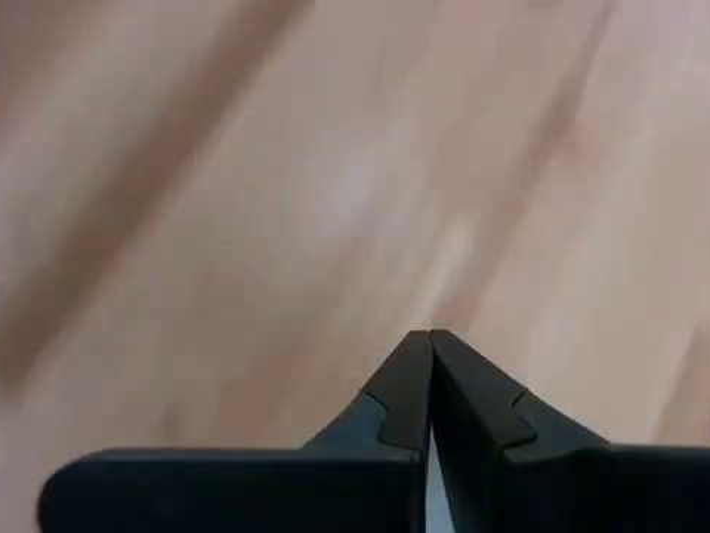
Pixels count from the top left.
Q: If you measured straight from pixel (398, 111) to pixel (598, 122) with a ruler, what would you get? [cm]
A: About 7.8 cm, straight-line.
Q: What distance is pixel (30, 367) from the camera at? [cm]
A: Around 13.0 cm.
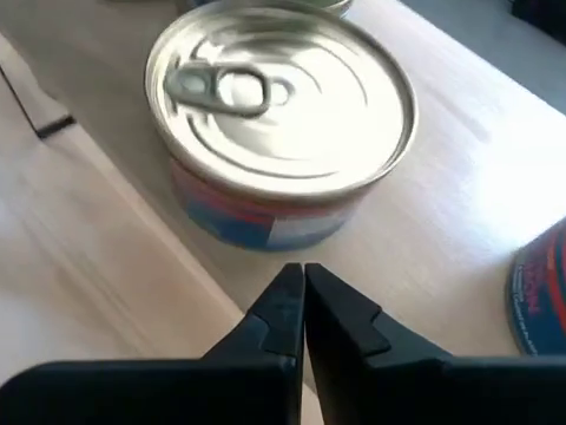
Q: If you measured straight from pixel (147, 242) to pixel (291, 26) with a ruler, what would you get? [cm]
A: About 19.5 cm, straight-line.
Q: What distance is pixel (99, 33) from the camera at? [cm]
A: Around 17.8 cm.
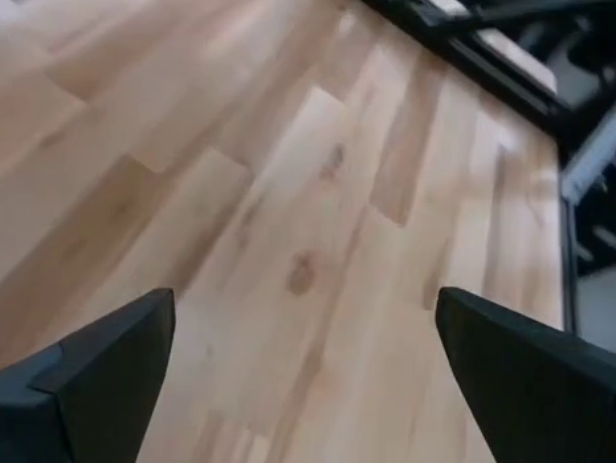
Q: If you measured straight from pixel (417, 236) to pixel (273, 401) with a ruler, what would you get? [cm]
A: About 19.9 cm, straight-line.
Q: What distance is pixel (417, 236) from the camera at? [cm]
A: Around 38.6 cm.
